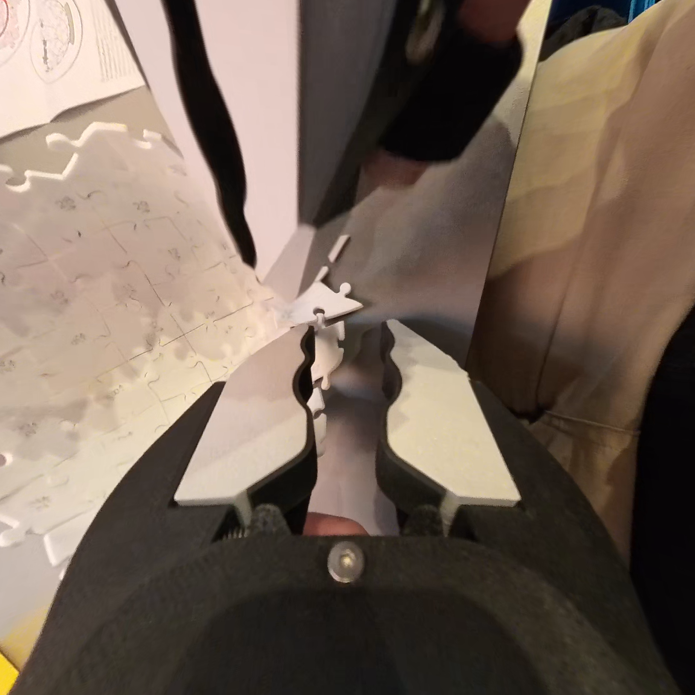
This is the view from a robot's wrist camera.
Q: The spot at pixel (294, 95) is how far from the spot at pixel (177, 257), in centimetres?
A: Approx. 11.6 centimetres.
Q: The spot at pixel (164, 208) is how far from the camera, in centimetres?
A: Approx. 12.3 centimetres.
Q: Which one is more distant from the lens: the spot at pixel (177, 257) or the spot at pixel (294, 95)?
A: The spot at pixel (177, 257).
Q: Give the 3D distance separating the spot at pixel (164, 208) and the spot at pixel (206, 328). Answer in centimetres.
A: Approx. 5.7 centimetres.
